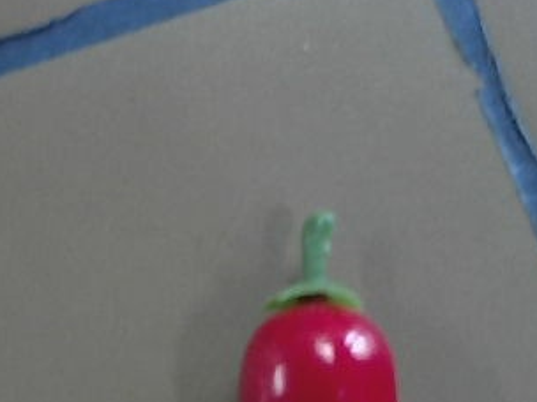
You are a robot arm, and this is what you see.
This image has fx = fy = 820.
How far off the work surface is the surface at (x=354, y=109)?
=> approx. 0.000 m
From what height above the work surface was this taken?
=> approx. 0.189 m
